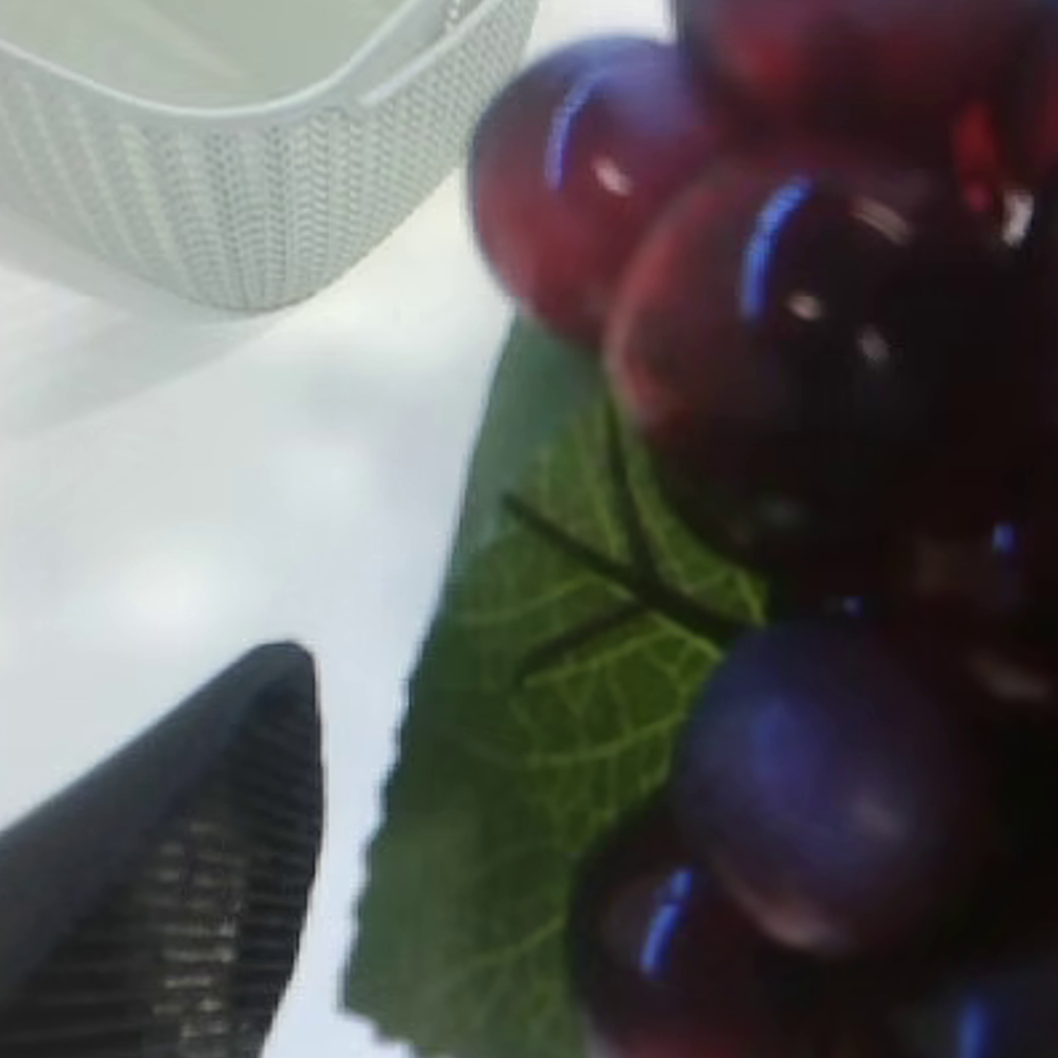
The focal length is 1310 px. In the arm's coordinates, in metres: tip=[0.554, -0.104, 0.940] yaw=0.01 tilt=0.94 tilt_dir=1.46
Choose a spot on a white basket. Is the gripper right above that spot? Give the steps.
White basket: at (236, 81)
Spot straight below the gripper: (557, 1004)
Error right in the picture ~ -0.111 m
Error up in the picture ~ 0.247 m
Picture right, in the arm's axes = (cos(yaw), sin(yaw)) = (cos(0.01), sin(0.01)) = (1.000, 0.010)
Picture up, in the arm's axes = (-sin(yaw), cos(yaw)) = (-0.010, 1.000)
Move = error right * picture right + error up * picture up = -0.111 * (1.000, 0.010) + 0.247 * (-0.010, 1.000) = (-0.113, 0.246) m
Target = tip + move = (0.554, -0.104) + (-0.113, 0.246) = (0.441, 0.142) m
Distance to move = sqrt((-0.113)**2 + 0.246**2) = 0.271 m
Lined up (within 0.02 m)? 0.271 >= 0.02, so no
